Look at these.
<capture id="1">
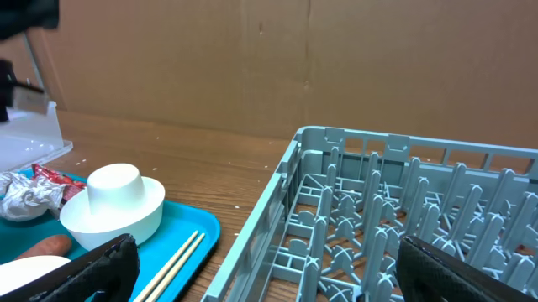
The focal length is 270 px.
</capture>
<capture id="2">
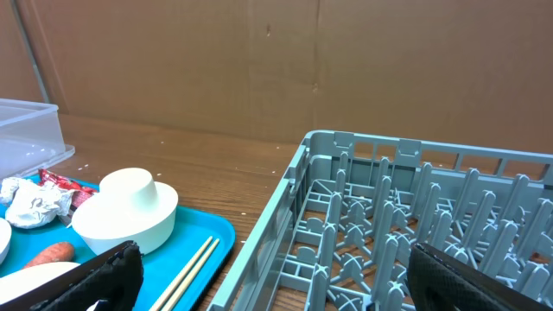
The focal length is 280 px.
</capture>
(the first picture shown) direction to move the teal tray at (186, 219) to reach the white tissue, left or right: left
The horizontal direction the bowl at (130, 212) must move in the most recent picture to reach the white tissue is left.
